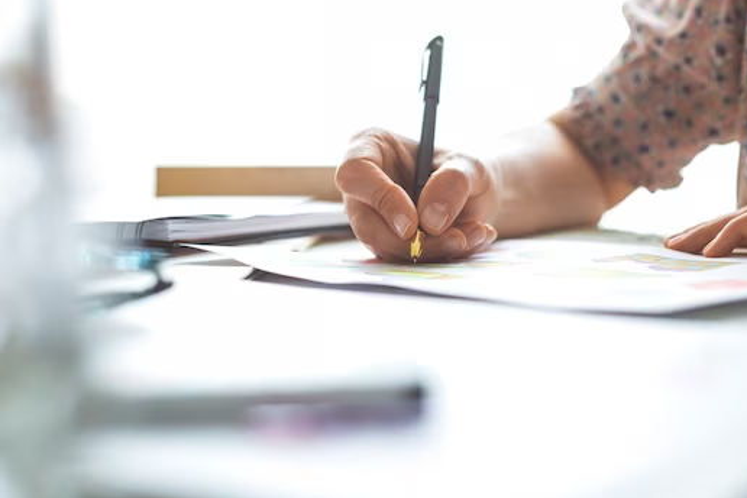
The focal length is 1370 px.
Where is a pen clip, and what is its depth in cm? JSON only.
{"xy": [427, 60], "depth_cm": 85.1}
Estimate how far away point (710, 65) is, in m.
1.064
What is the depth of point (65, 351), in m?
0.450
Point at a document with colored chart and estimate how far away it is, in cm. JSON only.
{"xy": [555, 272], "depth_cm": 72.1}
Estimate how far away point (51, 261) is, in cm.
44.6
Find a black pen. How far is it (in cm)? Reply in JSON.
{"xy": [427, 129], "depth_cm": 84.7}
